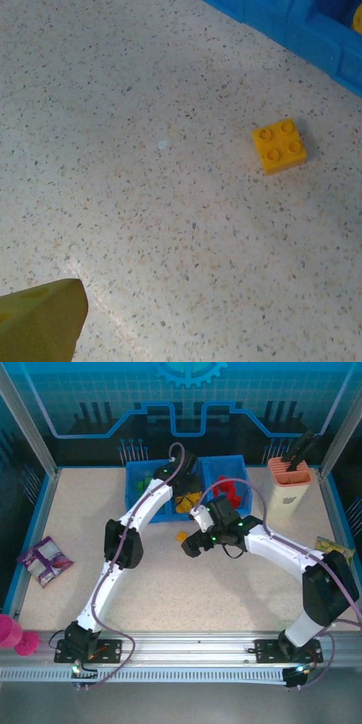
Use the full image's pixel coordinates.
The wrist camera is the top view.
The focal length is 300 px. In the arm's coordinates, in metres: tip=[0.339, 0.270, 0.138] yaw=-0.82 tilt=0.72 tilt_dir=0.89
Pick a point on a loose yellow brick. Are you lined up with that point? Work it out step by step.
Loose yellow brick: at (279, 146)
Where the gripper would land if lowered vertically: (250, 274)
Gap right in the image ≈ 0.025 m
Gap up in the image ≈ 0.089 m
Image right, in the arm's axes = (cos(yaw), sin(yaw)) = (cos(-0.82), sin(-0.82)) = (0.682, -0.731)
Image up, in the arm's axes = (-sin(yaw), cos(yaw)) = (0.731, 0.682)
Move = gap right * image right + gap up * image up = 0.025 * (0.682, -0.731) + 0.089 * (0.731, 0.682) = (0.082, 0.042) m
New position = tip + move = (0.339, 0.270) + (0.082, 0.042) = (0.421, 0.312) m
Distance to move = sqrt(0.082^2 + 0.042^2) = 0.092 m
Lined up (within 0.02 m)? 0.092 >= 0.02, so no
